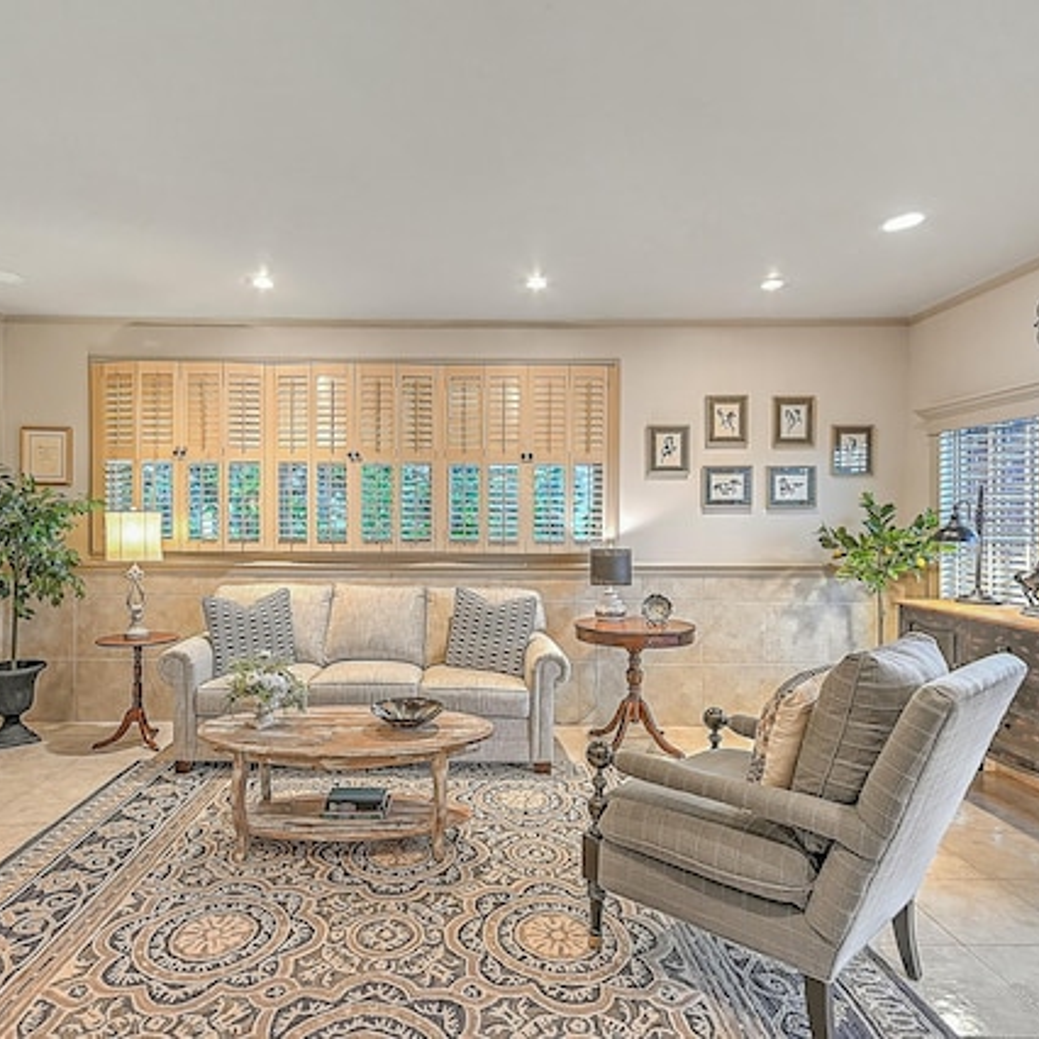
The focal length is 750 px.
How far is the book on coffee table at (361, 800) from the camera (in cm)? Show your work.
Edge pixels: (324, 801), (390, 802)
True span: about 27.7 cm
Span in the image = sqrt((390 - 324)^2 + (802 - 801)^2) = 66 px
Depth = focal length * true span / span in the image = 750 * 27.7 / 66 = 314.8 cm
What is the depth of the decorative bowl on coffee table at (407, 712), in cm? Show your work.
Edge pixels: (370, 709), (443, 709)
True span: about 32.2 cm
Span in the image = 443 - 370 = 73 px
Depth = focal length * true span / span in the image = 750 * 32.2 / 73 = 330.8 cm
